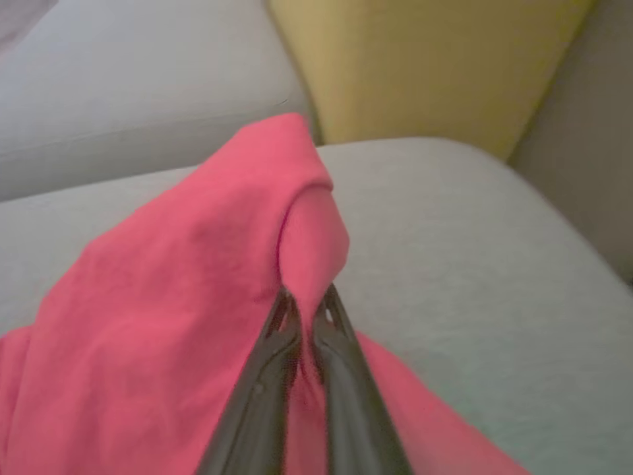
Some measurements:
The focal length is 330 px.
Along the viewing direction, how far away is the point at x=61, y=221 (cm)? Answer: 25.8 centimetres
Along the viewing direction, how far away is the point at x=30, y=105 (cm)? Answer: 46.1 centimetres
Along the viewing direction, how far away is the point at x=457, y=357 (cm)? Answer: 18.0 centimetres
Along the viewing direction, how far away is the point at x=31, y=78 (cm)? Answer: 50.4 centimetres
Along the viewing direction, how far away is the point at x=432, y=158 (cm)? Answer: 30.2 centimetres
Along the viewing direction, how far away is the point at x=64, y=228 (cm)? Answer: 25.2 centimetres
Need depth of the point at x=238, y=59 from the camera. Measure in cm. Answer: 51.0 centimetres
what's the real distance the point at x=457, y=357 to the point at x=432, y=158
Measure in cm. Answer: 18.6 centimetres
